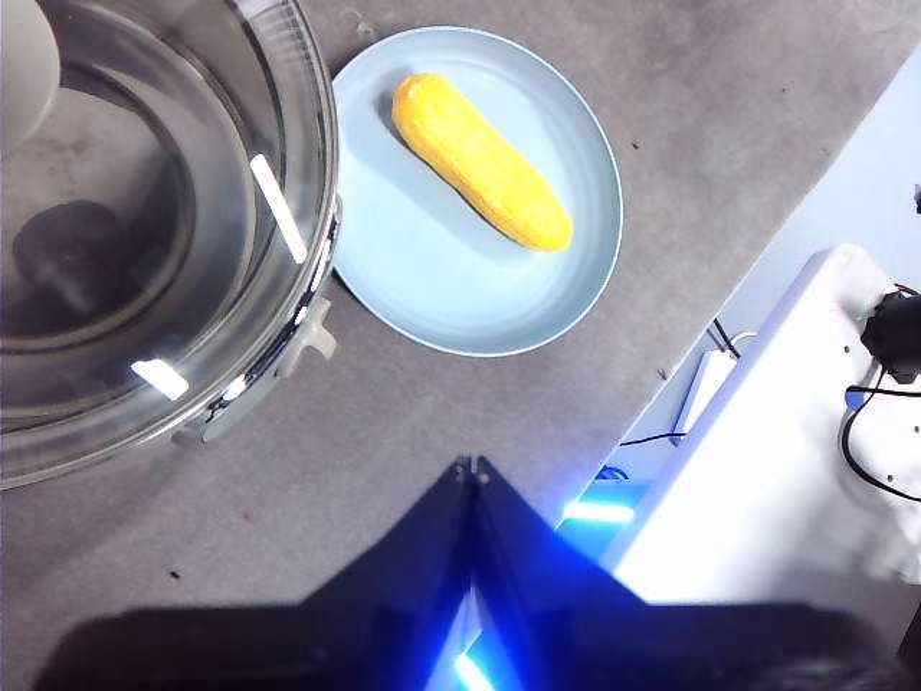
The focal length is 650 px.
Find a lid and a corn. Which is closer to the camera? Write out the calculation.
Lid: at (144, 216), depth ≈ 32.4 cm
Corn: at (481, 157), depth ≈ 38.5 cm
Compare the depths: 32.4 < 38.5
Answer: lid
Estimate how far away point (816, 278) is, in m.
0.534
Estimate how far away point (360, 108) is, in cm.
38.4
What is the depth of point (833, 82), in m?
0.528
